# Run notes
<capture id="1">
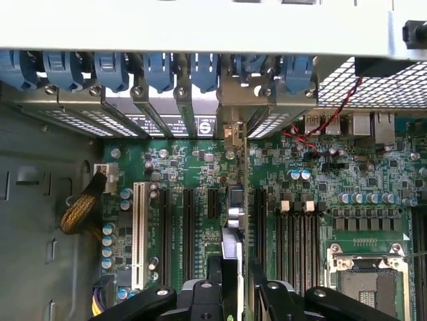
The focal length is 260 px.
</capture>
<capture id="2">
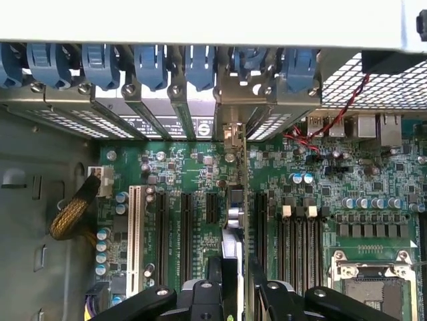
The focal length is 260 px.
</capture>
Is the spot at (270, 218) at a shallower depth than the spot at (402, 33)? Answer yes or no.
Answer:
No
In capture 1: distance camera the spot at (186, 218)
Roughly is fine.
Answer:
~23 cm
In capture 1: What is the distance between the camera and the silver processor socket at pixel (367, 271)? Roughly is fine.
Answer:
~23 cm
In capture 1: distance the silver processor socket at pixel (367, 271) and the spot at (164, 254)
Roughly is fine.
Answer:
~18 cm
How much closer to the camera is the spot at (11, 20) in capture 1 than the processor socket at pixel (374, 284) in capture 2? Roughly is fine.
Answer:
14 cm
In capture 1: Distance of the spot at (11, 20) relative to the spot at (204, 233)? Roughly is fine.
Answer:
~19 cm
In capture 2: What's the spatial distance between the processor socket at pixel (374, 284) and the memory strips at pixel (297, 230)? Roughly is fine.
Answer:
~8 cm
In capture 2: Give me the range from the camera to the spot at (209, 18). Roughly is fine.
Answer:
~7 cm
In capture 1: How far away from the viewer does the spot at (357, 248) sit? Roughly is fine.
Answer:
~23 cm
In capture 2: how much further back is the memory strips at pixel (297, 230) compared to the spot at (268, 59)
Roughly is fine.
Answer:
~11 cm
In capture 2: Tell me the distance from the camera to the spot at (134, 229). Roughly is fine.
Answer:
~21 cm
